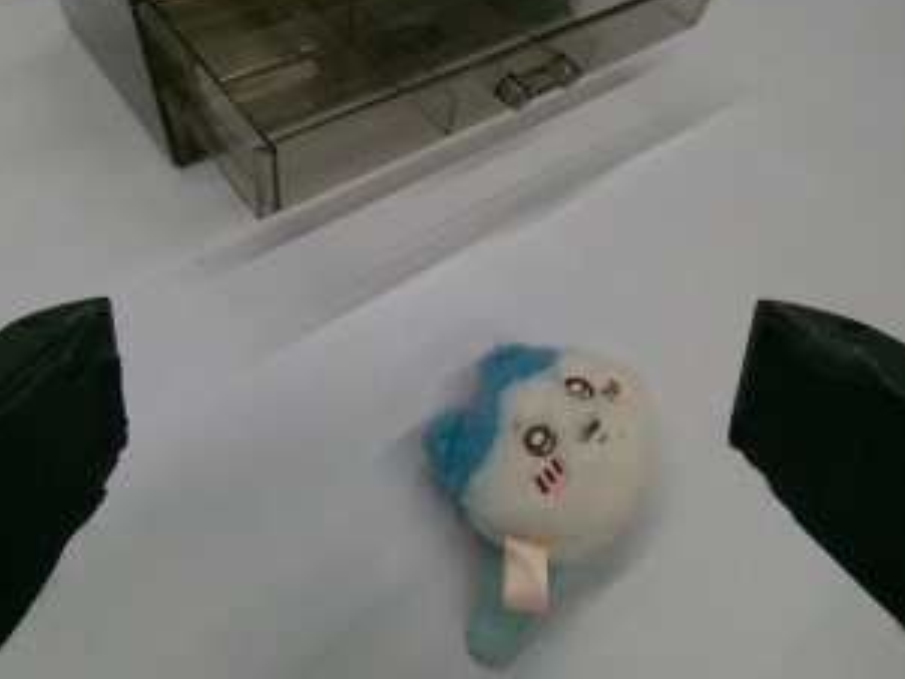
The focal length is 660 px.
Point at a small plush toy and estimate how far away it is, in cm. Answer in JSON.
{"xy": [536, 452], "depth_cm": 17.0}
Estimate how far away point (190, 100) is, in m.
0.228
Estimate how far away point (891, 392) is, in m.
0.070
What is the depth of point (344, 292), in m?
0.236
